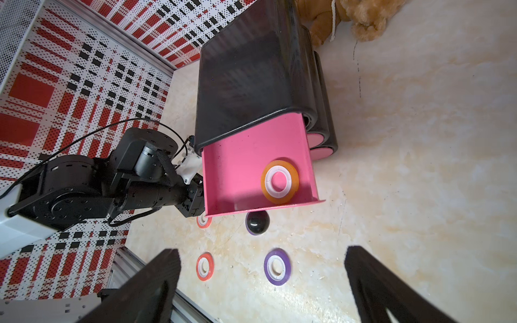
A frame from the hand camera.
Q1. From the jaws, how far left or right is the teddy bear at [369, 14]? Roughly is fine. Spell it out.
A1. Right: nineteen centimetres

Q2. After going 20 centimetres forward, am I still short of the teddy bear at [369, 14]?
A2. Yes

